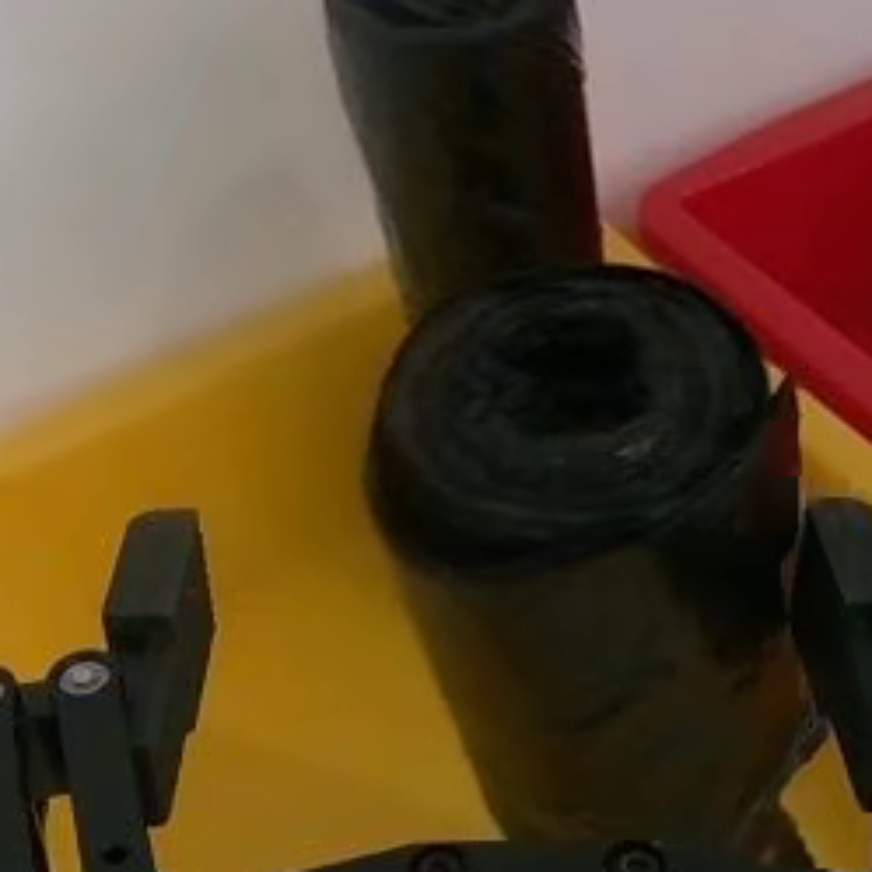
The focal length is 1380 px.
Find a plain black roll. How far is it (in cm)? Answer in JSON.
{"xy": [450, 15], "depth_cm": 23.9}
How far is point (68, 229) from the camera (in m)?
0.316
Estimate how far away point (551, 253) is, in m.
0.259
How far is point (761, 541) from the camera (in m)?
0.163
